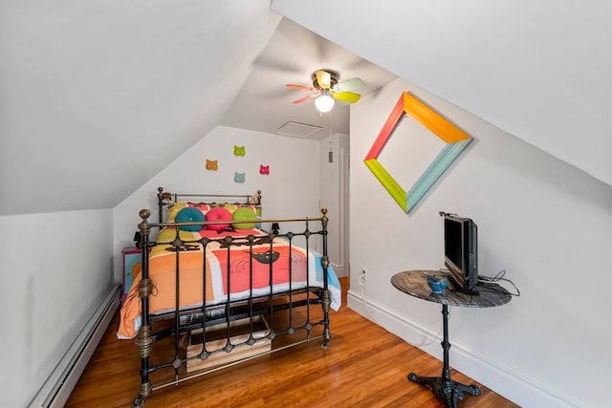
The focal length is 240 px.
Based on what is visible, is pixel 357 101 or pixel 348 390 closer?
pixel 348 390

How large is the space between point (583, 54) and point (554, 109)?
0.19 m

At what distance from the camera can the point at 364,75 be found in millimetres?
2156

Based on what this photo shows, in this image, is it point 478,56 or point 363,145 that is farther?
point 363,145

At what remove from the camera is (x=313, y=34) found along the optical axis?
1.63m

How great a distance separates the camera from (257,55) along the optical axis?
1.85 metres

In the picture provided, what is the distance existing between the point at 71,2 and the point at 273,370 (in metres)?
2.04

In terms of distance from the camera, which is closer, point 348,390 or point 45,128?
point 45,128

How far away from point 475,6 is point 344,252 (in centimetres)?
347

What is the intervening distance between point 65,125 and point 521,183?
2.23 m

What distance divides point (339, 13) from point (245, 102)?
1.91m

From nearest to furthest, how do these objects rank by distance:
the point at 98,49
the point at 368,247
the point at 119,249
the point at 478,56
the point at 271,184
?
1. the point at 98,49
2. the point at 478,56
3. the point at 368,247
4. the point at 119,249
5. the point at 271,184

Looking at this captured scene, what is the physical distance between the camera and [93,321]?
2.01 m

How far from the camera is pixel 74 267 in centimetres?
179

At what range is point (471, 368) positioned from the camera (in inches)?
65.3

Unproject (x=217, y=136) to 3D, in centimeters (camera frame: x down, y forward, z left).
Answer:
(-98, 352, 128)

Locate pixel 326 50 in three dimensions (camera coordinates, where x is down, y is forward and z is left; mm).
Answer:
(-1138, 1795, -152)

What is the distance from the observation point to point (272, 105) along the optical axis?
9.23 ft

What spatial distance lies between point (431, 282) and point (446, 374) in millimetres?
618

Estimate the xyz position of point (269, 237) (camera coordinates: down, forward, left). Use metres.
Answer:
(0.25, 1.80, 0.27)

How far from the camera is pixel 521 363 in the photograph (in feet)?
4.74

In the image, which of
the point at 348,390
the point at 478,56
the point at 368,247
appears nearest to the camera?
the point at 478,56

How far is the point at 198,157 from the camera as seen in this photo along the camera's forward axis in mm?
3408
